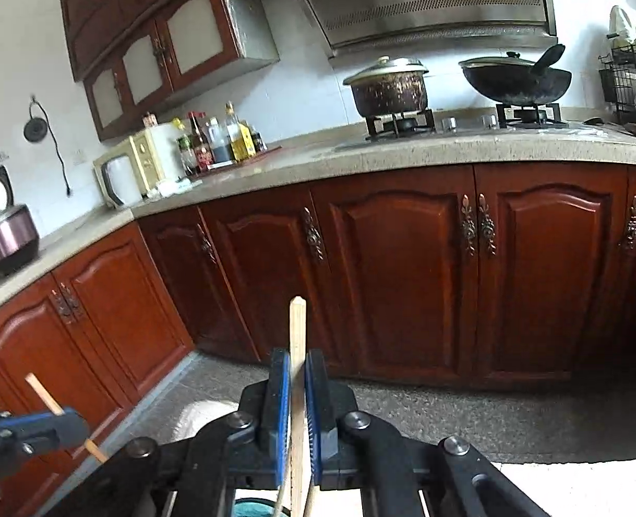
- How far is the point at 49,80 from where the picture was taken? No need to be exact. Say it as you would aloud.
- one hundred six centimetres
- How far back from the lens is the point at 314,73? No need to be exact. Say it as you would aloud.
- one hundred seventeen centimetres
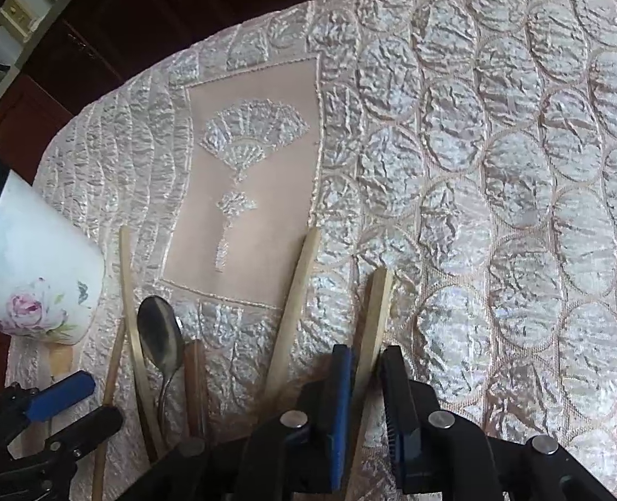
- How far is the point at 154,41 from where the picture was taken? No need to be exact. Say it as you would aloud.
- seventy-six centimetres
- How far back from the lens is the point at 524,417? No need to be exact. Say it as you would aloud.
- nine centimetres
